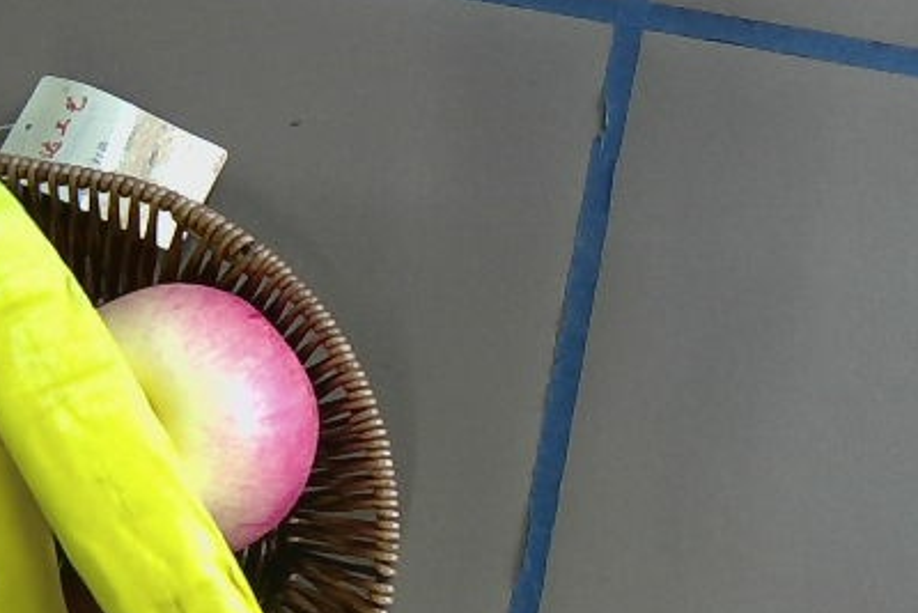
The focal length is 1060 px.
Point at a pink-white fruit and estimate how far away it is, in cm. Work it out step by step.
Position in the image: (228, 389)
Edges: (173, 282), (289, 509)
Span in pixels = sqrt((289 - 173)**2 + (509 - 282)**2) = 255 px
Real span ~ 7.4 cm
Distance = focal length * real span / span in pixels = 1060 * 7.4 / 255 = 30.8 cm
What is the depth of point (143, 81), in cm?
37.5
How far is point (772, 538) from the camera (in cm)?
36.6
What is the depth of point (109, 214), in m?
0.338
